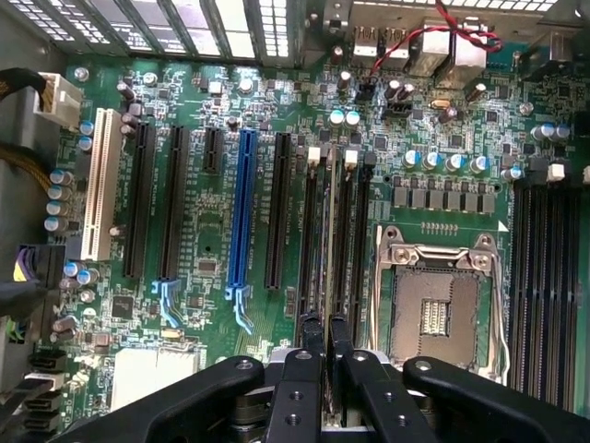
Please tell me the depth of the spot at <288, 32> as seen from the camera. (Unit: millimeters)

Around 182 millimeters

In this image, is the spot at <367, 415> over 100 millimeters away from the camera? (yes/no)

No

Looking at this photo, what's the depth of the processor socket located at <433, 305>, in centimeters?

Around 20.9 centimeters

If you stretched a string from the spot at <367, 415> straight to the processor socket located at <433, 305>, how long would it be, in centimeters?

Around 14.1 centimeters

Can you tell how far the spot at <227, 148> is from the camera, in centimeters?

Around 21.6 centimeters

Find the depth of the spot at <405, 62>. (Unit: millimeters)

Around 208 millimeters

